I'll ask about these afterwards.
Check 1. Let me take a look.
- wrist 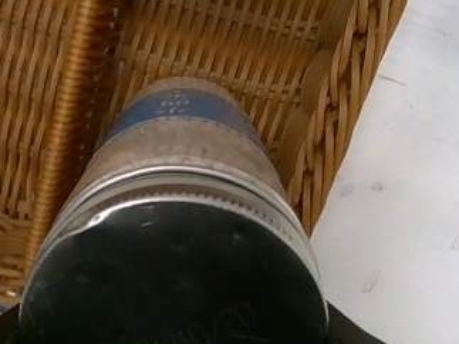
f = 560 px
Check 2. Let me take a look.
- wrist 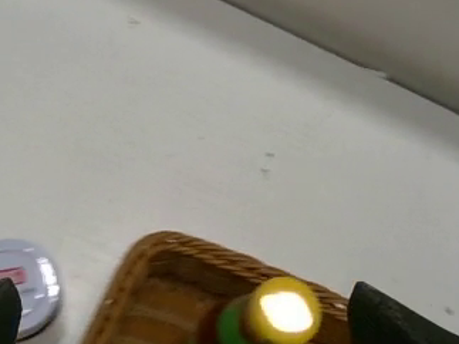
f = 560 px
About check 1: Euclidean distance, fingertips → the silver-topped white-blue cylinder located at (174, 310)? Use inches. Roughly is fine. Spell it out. two inches
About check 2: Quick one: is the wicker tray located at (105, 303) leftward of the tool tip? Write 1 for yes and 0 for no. 1
